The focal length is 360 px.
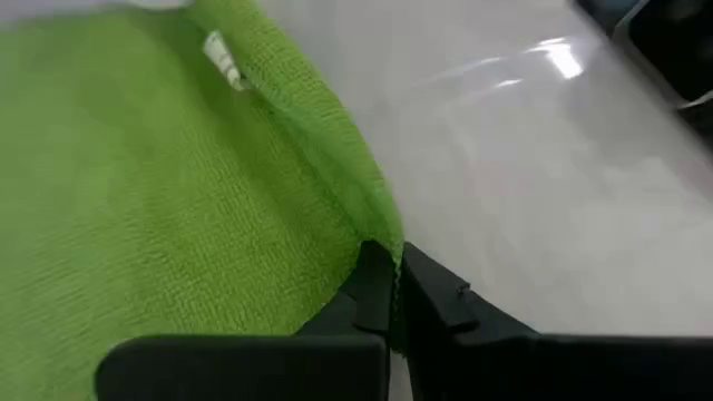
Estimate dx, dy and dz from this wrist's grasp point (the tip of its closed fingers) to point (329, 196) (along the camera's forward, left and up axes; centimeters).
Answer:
(0.6, 2.0, 2.2)

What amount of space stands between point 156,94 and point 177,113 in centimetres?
1.1

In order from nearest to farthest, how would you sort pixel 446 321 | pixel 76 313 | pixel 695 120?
pixel 446 321 → pixel 76 313 → pixel 695 120

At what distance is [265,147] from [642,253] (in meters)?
0.120

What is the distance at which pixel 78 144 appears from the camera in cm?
11.4

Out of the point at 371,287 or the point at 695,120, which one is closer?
the point at 371,287

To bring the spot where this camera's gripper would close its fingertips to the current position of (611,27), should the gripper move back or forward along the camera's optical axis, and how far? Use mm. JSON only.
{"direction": "forward", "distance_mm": 25}

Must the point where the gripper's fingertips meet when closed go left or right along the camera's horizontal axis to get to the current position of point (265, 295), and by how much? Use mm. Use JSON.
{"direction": "left", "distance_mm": 37}

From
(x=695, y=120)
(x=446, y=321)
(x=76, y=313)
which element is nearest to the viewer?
(x=446, y=321)

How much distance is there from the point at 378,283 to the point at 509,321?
28 mm

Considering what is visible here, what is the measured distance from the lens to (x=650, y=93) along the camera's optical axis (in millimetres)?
125

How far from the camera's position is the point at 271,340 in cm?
3.6

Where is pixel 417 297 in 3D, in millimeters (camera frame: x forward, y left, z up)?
(82, -13, -21)

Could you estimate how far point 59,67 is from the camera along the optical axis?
123mm

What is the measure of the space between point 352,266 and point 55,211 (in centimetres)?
9.0

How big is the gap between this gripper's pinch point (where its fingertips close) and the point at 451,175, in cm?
3.3

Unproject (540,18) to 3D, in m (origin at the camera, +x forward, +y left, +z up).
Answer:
(0.133, -0.068, 0.069)

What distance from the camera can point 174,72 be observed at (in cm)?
12.6

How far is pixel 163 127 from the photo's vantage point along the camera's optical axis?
119 millimetres

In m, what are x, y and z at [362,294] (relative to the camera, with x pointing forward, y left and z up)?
(0.073, -0.001, -0.018)

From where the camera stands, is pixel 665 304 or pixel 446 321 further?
pixel 665 304

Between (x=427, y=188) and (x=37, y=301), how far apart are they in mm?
113

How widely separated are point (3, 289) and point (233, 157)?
7.1 centimetres

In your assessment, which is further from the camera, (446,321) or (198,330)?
(198,330)

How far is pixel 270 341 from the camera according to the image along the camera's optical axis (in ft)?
0.117

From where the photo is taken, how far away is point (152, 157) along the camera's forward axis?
11.5 centimetres

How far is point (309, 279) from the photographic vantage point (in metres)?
0.106
